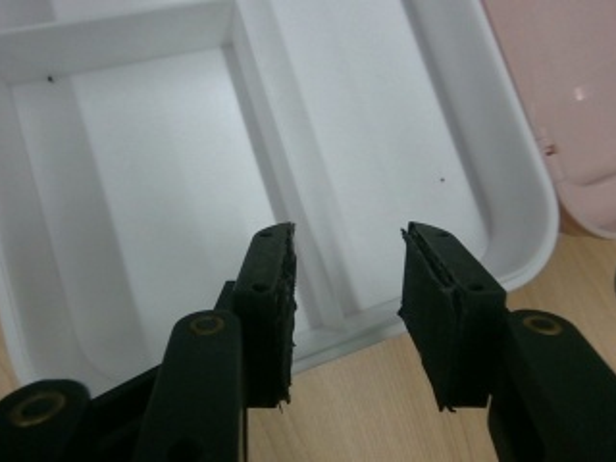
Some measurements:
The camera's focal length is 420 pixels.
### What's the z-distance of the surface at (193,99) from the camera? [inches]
7.2 in

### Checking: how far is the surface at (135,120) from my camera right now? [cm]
17.9 cm

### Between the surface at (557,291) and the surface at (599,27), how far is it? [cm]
15.9 cm

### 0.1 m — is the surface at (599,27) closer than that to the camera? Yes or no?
No

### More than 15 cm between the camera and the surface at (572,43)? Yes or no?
Yes

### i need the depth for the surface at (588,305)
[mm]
276 mm

